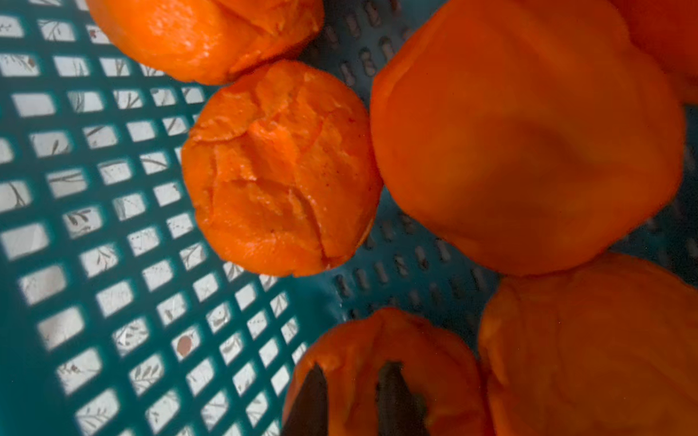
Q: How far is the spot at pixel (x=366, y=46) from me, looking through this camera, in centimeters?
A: The spot at pixel (x=366, y=46) sits about 14.5 centimeters away.
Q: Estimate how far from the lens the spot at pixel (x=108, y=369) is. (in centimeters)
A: 10.3 centimeters or so.
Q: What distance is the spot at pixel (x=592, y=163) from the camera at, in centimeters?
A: The camera is 7.9 centimeters from the spot at pixel (x=592, y=163).
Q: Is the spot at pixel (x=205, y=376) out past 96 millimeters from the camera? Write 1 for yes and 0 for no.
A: 1
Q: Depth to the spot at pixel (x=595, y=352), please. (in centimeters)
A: Maybe 8.8 centimeters.
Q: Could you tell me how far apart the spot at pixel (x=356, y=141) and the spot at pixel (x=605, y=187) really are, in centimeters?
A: Around 6.6 centimeters.
